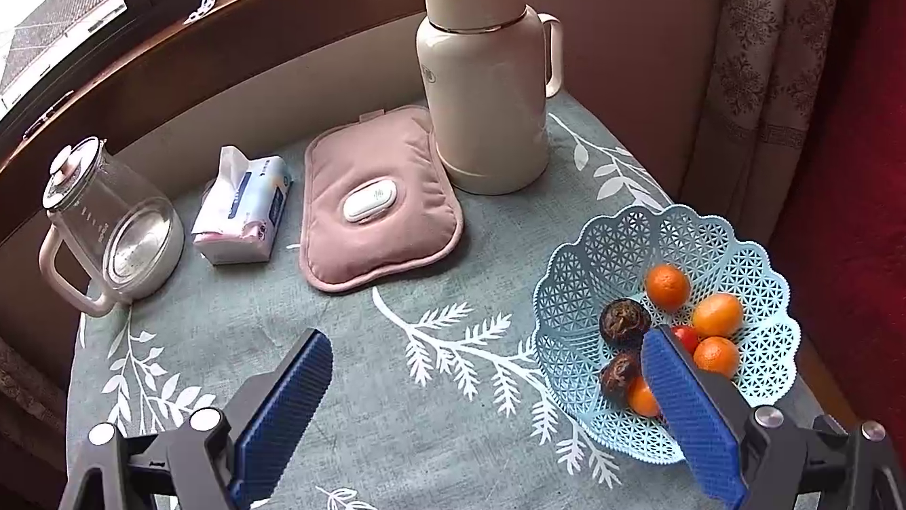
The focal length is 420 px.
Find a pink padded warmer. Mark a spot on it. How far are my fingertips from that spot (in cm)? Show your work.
Where the fingertips would meet: at (486, 324), depth ≈ 13.1 cm
Pink padded warmer: at (417, 231), depth ≈ 38.6 cm
Ahead = object depth − fingertip depth = 38.6 − 13.1 = 25.5 cm
Right of the fingertips ≈ -6.5 cm
Down from the fingertips ≈ -2.1 cm
Distance = √(ahead² + right² + down²) = √(25.5² + (-6.5)² + (-2.1)²) = 26.4 cm
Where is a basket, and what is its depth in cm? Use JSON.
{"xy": [609, 261], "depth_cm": 35.4}
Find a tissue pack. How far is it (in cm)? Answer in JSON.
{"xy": [239, 216], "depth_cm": 40.3}
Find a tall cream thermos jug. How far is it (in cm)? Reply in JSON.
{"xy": [488, 53], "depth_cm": 33.5}
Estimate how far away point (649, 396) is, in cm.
26.3
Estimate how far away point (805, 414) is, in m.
0.247
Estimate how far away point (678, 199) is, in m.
1.124
